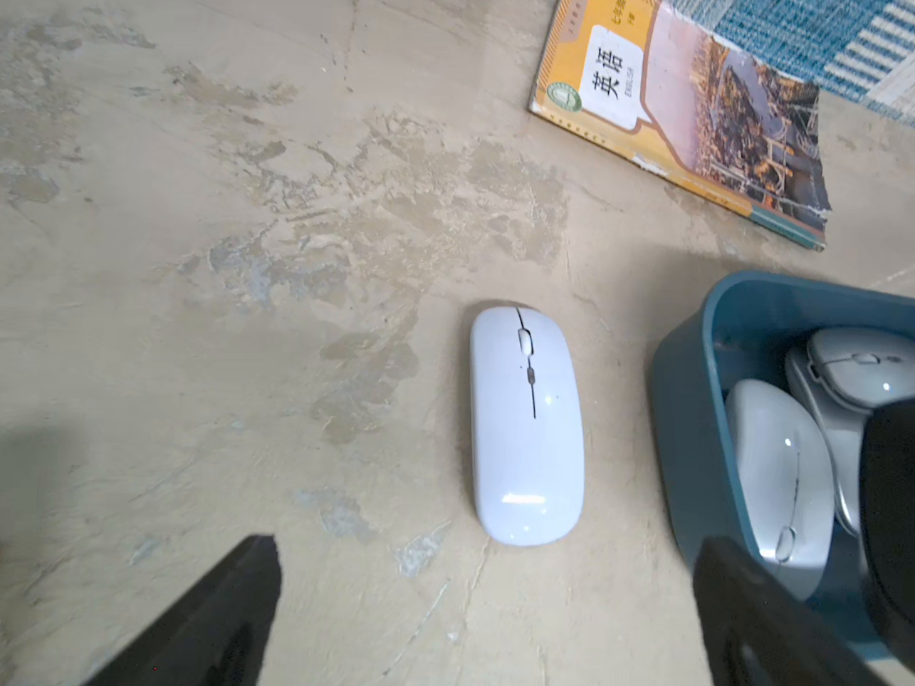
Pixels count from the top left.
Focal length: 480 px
Query: Give your best guess for how wide the mouse at x=527, y=411 is.
(A) 2.8 cm (B) 5.4 cm
Result: (B) 5.4 cm
Query: Which has more distance from the camera: the mouse at x=527, y=411 or the teal storage box at x=760, y=313?
(A) the mouse (B) the teal storage box
Result: (B) the teal storage box
Query: The mouse at x=527, y=411 to the teal storage box at x=760, y=313, how far?
(A) 10.8 cm (B) 24.6 cm (C) 16.3 cm (D) 7.1 cm
Result: (C) 16.3 cm
